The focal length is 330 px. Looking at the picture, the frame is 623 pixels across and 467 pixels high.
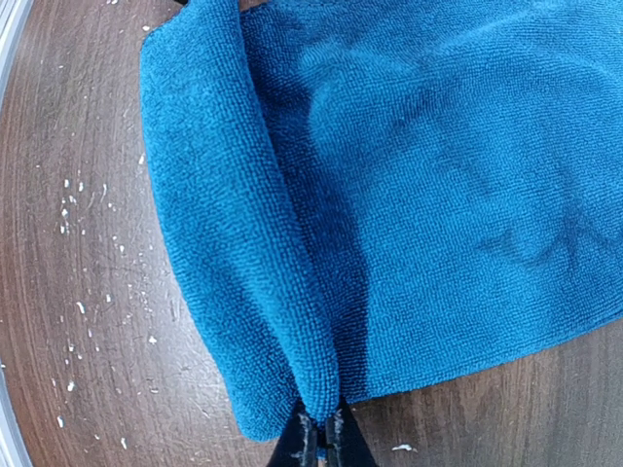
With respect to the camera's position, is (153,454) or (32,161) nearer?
(153,454)

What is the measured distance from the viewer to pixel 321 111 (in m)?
0.10

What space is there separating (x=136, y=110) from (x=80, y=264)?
0.248 ft

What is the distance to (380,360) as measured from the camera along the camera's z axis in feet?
0.30

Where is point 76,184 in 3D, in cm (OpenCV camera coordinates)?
(-11.7, -2.3, 13.1)

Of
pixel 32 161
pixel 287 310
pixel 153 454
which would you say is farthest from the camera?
pixel 32 161

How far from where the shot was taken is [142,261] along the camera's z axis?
0.393 feet

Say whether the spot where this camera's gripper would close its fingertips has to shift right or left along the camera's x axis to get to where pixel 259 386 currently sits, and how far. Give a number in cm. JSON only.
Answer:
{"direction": "left", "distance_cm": 1.8}

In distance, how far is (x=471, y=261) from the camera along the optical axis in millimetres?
90

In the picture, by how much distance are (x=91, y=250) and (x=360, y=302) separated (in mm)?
119

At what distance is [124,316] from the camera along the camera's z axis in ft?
0.39

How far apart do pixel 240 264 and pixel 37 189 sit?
148 millimetres

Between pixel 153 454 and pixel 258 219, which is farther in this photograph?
pixel 153 454

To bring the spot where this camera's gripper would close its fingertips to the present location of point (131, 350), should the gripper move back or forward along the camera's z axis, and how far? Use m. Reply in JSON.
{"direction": "forward", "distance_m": 0.026}

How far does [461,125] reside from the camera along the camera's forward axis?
0.305 feet

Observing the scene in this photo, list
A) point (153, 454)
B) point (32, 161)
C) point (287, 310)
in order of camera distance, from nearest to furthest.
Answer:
point (287, 310)
point (153, 454)
point (32, 161)

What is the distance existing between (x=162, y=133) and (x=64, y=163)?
9.2cm

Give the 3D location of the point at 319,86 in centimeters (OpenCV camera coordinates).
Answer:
(0.1, -4.7, 10.0)

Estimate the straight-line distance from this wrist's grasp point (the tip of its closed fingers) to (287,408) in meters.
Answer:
0.01

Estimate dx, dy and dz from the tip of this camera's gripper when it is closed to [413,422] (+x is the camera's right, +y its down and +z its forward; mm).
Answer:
(32, 12, 6)

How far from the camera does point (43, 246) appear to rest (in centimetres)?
13.3

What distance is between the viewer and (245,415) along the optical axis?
91 mm

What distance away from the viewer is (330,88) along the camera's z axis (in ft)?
0.32

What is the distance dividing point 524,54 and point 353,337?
10.9 centimetres

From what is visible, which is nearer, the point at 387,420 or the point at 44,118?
the point at 387,420

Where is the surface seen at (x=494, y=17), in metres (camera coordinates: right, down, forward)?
(0.064, -0.077, 0.090)

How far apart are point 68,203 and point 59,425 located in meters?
0.13
